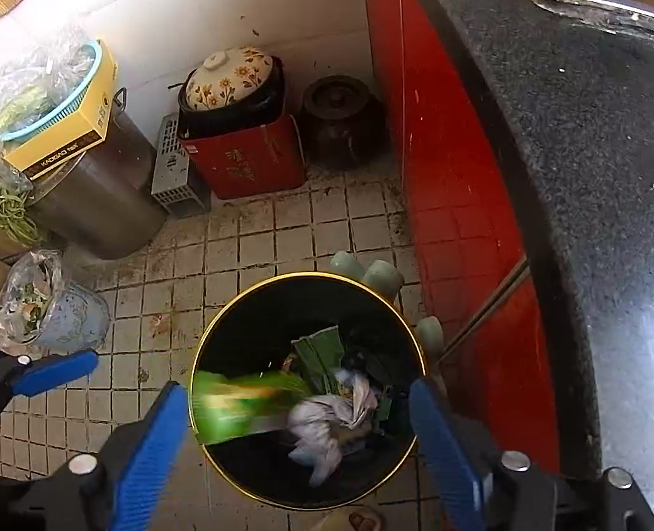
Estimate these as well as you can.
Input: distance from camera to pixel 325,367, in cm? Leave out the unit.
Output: 52.1
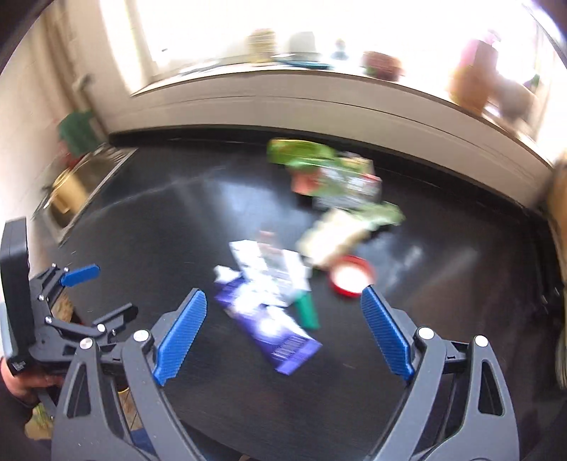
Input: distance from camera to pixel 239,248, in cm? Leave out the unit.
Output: 29.8
